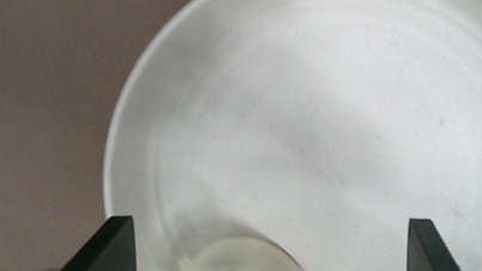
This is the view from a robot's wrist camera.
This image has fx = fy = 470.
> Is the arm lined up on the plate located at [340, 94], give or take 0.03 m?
No
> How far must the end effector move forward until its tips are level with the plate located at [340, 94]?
Around 0.04 m to go.
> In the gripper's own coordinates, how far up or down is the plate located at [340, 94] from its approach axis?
Shift 0.05 m up.
